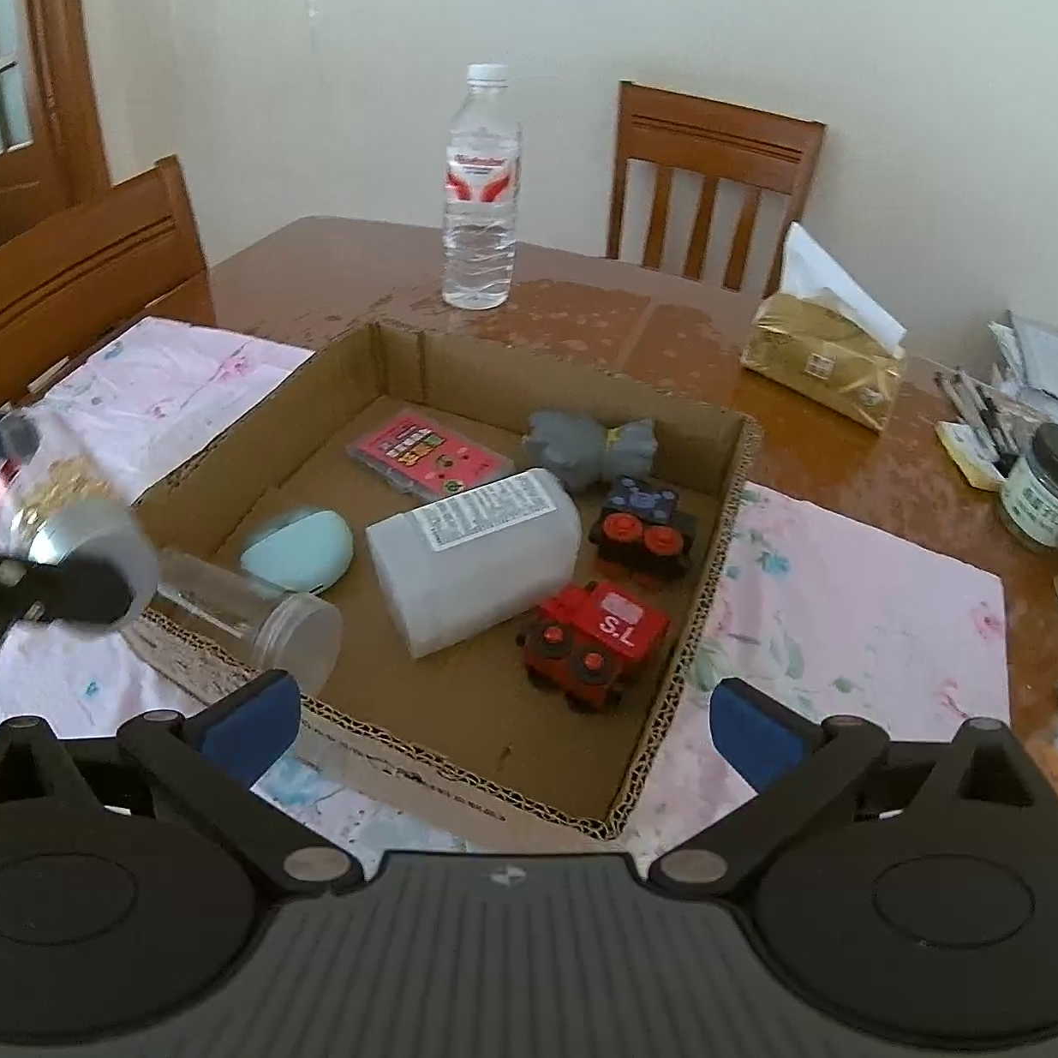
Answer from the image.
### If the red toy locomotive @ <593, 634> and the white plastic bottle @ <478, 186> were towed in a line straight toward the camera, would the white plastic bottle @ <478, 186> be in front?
no

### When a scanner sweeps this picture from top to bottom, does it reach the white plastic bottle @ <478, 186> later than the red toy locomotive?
no

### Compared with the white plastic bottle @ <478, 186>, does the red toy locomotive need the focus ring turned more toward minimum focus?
yes

